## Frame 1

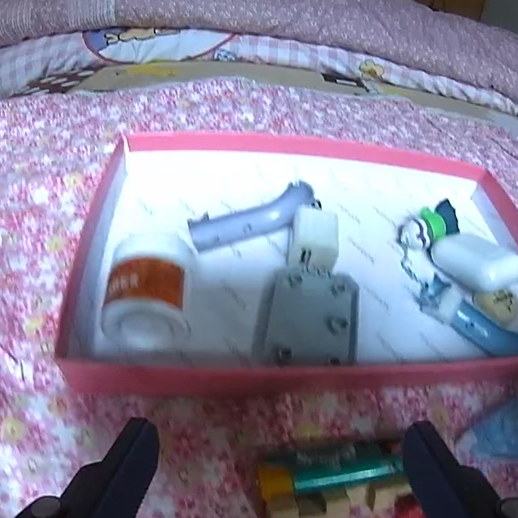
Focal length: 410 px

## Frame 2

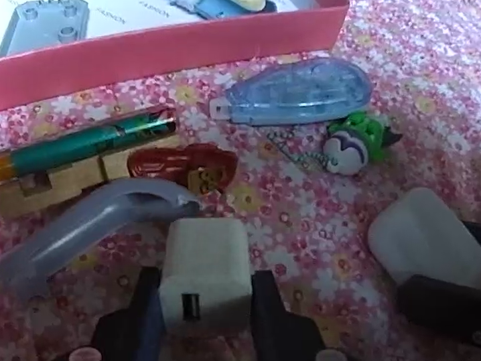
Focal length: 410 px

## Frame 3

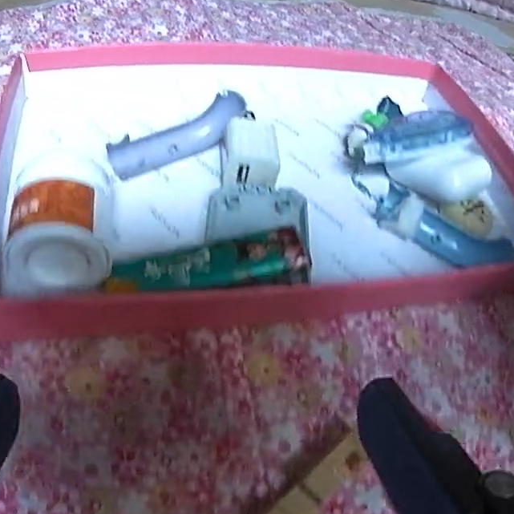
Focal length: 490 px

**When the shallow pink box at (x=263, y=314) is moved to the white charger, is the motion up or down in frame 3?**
Up

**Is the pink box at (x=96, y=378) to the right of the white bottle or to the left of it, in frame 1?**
Left

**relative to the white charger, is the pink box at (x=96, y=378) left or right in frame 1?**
Left

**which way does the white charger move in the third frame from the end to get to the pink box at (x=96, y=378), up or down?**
Down

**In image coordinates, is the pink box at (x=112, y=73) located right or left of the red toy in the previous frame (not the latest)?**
Left

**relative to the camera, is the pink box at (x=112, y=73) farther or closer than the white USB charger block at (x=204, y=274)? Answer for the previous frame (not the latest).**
Farther

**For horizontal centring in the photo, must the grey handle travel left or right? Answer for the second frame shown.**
Right

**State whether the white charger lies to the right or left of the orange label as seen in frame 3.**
Right

